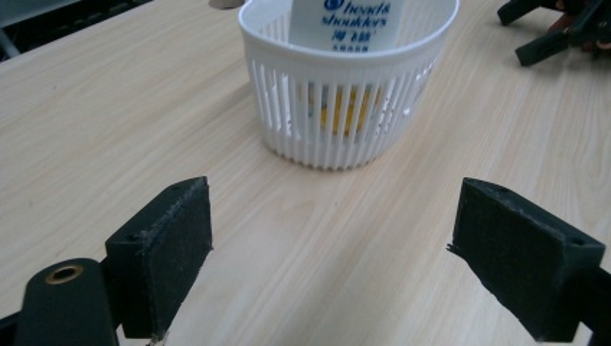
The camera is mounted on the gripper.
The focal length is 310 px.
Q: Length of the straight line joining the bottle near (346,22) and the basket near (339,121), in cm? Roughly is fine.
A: My estimate is 6 centimetres.
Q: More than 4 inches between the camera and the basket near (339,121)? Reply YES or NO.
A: YES
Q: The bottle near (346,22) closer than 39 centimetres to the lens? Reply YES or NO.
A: YES
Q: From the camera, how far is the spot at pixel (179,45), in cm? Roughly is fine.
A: 35 centimetres or so.
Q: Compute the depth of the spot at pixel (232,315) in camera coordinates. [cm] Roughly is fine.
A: It's roughly 18 centimetres from the lens.
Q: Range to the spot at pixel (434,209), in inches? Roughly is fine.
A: About 9 inches from the camera.
